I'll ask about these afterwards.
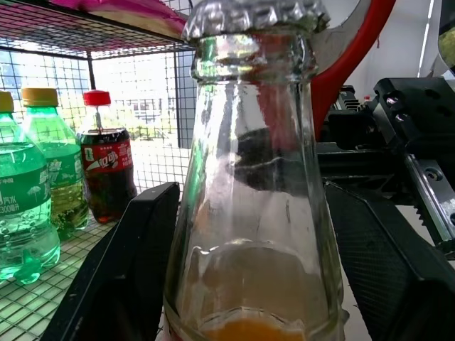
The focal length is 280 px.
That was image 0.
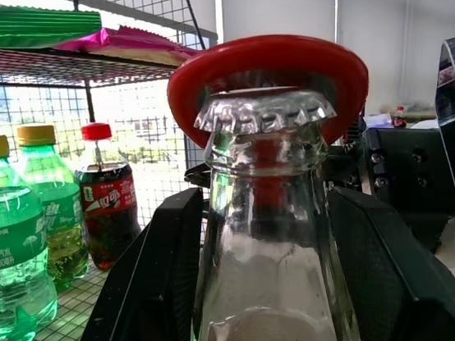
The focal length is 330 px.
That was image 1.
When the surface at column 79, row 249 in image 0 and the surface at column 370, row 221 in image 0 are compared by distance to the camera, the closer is the surface at column 370, row 221 in image 0.
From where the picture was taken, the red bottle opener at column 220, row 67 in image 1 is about 7.3 centimetres away.
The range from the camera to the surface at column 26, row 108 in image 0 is 27.0 centimetres.
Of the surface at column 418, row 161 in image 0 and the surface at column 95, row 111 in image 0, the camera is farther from the surface at column 95, row 111 in image 0.
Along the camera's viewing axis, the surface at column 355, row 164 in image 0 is 12.1 centimetres out.
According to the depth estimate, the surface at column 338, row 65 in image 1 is 6.7 centimetres from the camera.
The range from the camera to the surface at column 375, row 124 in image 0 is 13.3 centimetres.
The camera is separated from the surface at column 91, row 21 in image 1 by 17.4 centimetres.
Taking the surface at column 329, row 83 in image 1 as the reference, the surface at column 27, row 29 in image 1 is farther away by 7.8 centimetres.
